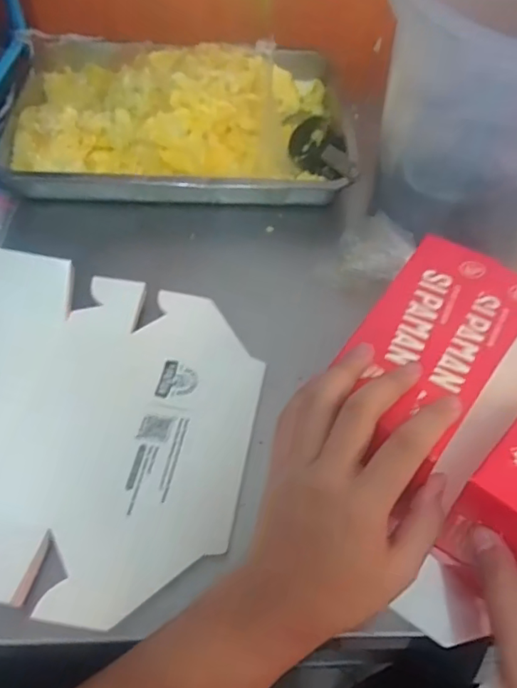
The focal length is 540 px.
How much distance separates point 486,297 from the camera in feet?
1.228

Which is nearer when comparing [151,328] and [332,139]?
[151,328]

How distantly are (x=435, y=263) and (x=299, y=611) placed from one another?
259 millimetres

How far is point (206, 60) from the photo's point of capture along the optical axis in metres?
0.652

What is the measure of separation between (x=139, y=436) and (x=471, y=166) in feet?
1.226

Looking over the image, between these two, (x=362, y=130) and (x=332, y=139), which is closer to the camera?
(x=332, y=139)

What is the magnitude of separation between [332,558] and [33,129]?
525 millimetres

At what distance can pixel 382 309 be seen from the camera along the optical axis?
14.87 inches

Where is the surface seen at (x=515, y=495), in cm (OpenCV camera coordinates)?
(14.4, 8.5, 29.1)

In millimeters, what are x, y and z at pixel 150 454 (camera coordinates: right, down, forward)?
(-82, 85, 411)

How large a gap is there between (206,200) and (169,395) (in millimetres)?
247

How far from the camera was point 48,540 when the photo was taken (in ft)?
1.208

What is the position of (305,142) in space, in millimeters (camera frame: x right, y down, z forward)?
(56, -241, 649)

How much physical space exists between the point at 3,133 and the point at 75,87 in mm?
137

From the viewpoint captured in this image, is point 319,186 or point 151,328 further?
point 319,186

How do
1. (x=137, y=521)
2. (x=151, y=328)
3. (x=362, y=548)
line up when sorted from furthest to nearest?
(x=151, y=328)
(x=137, y=521)
(x=362, y=548)

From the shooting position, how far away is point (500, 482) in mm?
297

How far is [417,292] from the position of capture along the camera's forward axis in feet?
1.250

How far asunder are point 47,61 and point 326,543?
0.688m

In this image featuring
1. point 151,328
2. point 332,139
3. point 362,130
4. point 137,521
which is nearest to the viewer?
point 137,521

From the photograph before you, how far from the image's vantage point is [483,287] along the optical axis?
0.381m

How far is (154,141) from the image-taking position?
1.917 ft

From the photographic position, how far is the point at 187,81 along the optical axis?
0.601m
